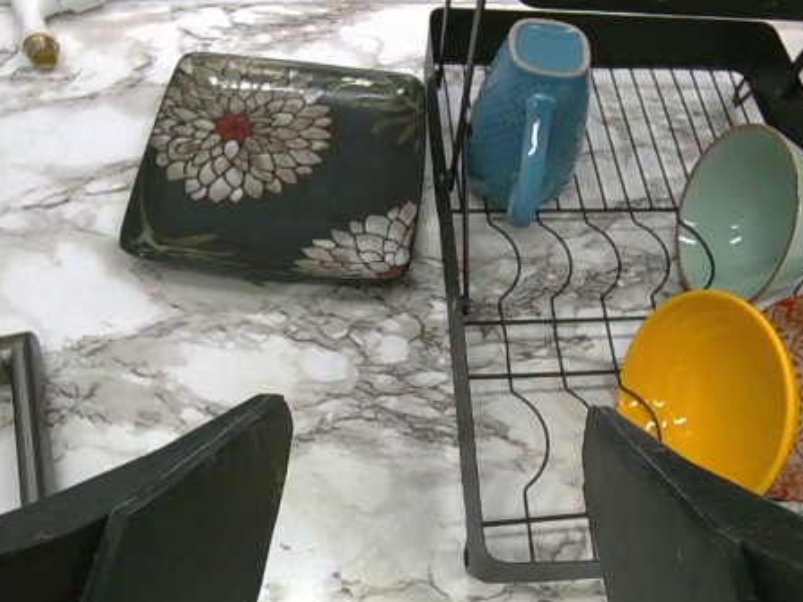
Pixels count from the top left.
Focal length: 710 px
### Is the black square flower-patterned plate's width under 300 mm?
Yes

